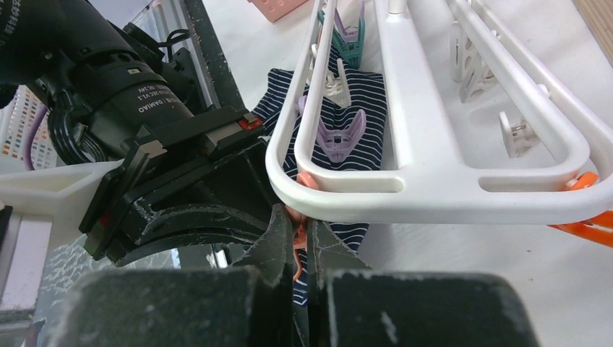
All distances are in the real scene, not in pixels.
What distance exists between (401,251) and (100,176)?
0.778ft

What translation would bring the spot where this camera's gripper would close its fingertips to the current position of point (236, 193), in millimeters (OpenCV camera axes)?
(-38, -6, 31)

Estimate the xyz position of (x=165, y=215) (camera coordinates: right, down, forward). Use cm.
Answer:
(-5.9, 1.7, 13.2)

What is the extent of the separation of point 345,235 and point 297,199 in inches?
7.28

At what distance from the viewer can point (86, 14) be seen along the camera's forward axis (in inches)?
6.49

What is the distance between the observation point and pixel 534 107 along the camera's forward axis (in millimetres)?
127

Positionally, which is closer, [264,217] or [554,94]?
[554,94]

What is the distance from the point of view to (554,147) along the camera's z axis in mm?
117

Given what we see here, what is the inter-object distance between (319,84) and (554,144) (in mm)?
105

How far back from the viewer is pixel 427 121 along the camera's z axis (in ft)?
0.422

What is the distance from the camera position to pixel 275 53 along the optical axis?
0.427 m

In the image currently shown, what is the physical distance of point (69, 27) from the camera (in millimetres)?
154

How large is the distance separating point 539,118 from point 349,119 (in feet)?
0.633

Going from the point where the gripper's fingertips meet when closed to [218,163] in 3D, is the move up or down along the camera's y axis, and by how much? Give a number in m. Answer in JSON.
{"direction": "up", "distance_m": 0.023}

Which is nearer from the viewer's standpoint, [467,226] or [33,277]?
[33,277]

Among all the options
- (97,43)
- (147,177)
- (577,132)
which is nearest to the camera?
(577,132)

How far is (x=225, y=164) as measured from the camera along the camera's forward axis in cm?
17.5

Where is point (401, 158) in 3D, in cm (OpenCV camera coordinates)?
(3.7, -0.6, 11.9)

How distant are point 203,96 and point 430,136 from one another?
1.346 feet

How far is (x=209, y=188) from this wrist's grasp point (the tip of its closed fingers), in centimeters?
5.1

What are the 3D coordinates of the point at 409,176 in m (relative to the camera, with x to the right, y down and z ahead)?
(0.037, 0.000, 0.111)

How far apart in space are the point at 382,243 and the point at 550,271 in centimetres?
12.4

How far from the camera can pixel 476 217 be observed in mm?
102

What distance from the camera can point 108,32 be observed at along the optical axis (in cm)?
16.9

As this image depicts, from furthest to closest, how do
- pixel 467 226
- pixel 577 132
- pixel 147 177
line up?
pixel 467 226 → pixel 147 177 → pixel 577 132

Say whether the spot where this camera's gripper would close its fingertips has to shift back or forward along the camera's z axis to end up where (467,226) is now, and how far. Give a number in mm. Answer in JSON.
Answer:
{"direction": "forward", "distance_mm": 110}

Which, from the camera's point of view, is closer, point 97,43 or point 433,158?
point 433,158
